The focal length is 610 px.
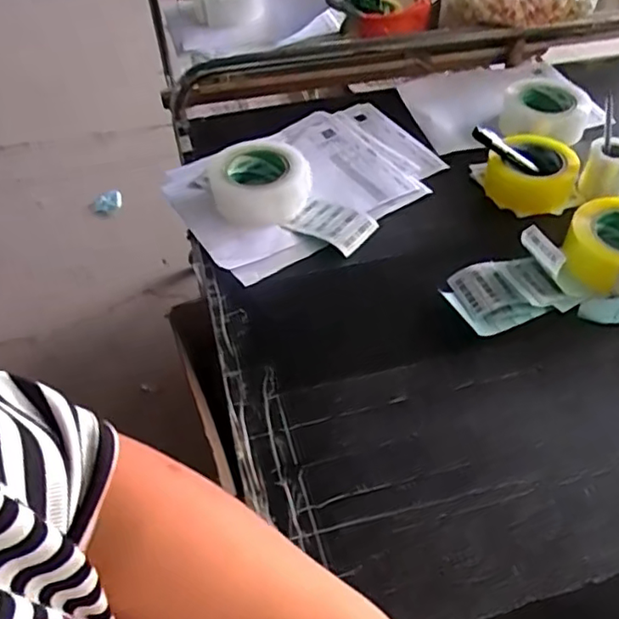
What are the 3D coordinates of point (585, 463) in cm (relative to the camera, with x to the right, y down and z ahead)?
(25.1, 14.0, 54.1)

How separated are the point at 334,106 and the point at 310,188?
0.26m

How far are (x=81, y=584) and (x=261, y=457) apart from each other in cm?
28.8

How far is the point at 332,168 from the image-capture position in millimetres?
843

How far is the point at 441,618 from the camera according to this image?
46.7cm

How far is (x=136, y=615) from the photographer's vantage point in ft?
1.06

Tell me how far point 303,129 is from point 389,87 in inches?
8.31

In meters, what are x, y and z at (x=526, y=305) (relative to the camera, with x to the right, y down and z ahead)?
(0.237, -0.005, 0.653)

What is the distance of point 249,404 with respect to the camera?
23.73 inches

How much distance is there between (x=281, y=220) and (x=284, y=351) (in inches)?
8.71

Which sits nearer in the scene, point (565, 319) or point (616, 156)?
point (565, 319)

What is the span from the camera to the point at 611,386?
0.60 metres

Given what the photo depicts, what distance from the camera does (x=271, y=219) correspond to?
31.23 inches

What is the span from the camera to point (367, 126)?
36.07 inches

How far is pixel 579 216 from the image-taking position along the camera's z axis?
68.9 cm

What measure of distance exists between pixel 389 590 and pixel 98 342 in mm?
1479

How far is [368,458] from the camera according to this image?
55.1 centimetres

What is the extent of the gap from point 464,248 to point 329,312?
0.614 feet

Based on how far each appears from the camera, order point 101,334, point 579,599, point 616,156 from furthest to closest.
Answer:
point 101,334, point 616,156, point 579,599

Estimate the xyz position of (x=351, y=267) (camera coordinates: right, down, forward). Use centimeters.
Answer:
(5.0, -5.1, 72.5)

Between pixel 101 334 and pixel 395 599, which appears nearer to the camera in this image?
pixel 395 599

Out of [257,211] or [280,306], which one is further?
[257,211]

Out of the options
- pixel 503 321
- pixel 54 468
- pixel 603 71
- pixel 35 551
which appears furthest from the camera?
pixel 603 71
